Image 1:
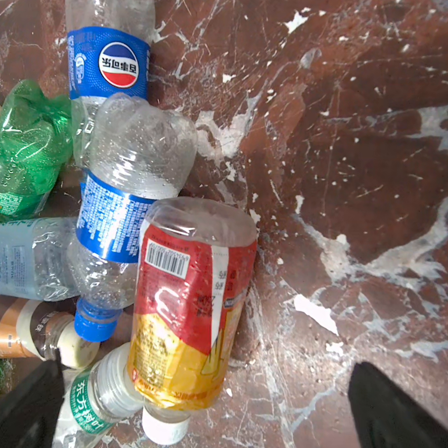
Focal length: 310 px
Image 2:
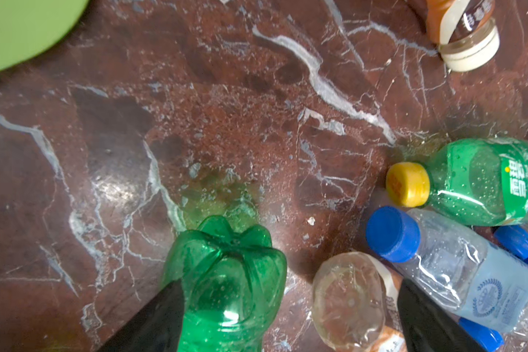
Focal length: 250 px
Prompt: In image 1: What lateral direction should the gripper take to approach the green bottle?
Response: Left

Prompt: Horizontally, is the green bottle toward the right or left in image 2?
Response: Right

